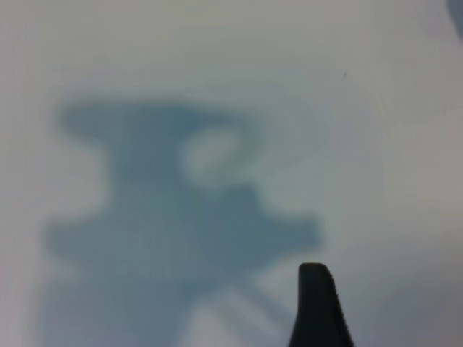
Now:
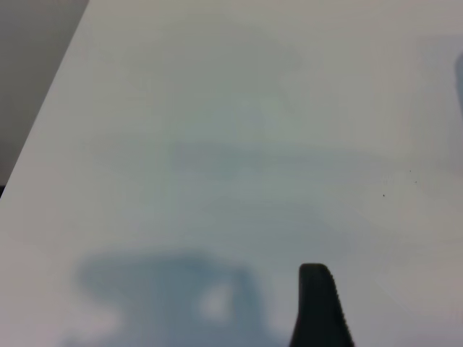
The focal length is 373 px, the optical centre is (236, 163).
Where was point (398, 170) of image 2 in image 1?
[377, 77]
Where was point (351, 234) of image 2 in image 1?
[323, 171]
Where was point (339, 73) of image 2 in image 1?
out of view
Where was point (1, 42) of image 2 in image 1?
out of view
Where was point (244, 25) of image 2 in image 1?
out of view
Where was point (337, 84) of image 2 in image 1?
out of view
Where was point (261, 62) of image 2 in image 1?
out of view
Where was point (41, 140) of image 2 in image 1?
out of view
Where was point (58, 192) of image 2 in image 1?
out of view
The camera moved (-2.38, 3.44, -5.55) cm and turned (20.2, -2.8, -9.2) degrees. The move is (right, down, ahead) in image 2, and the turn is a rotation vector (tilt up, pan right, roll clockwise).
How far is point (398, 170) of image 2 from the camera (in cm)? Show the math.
Match in image 1: (377, 77)
Lens distortion: small
Without the rotation = (377, 77) rotated by (-20.2, 2.8, 9.2) degrees = (399, 235)
Disparity in y = 235 - 170 = 65 px
Pixels from centre = 235 - 163 = 72 px
Depth = (focal length * move down - pixels from centre * move ahead) / disparity = (373 * 3.44 - 72 * (-5.55)) / 65 = (1283.12 - (-399.6)) / 65 = 1682.72 / 65 = 25.9 cm
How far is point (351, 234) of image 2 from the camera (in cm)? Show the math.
Match in image 1: (323, 171)
Lens distortion: small
Without the rotation = (323, 171) rotated by (-20.2, 2.8, 9.2) degrees = (337, 327)
Disparity in y = 327 - 234 = 93 px
Pixels from centre = 327 - 163 = 164 px
Depth = (focal length * move down - pixels from centre * move ahead) / disparity = (373 * 3.44 - 164 * (-5.55)) / 93 = (1283.12 - (-910.2)) / 93 = 2193.32 / 93 = 23.6 cm
